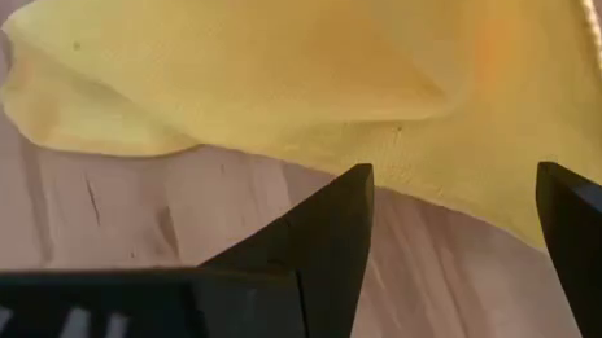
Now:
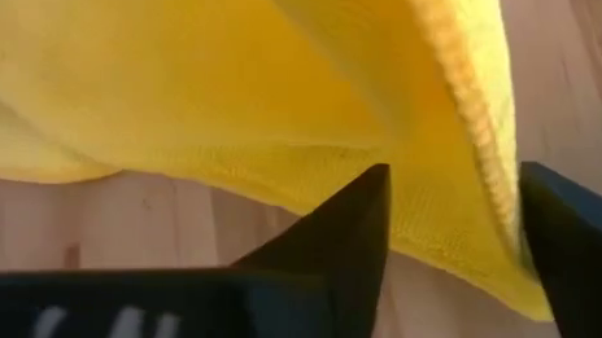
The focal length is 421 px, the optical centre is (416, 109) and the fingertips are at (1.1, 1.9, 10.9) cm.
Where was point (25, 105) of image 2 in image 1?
[117, 88]
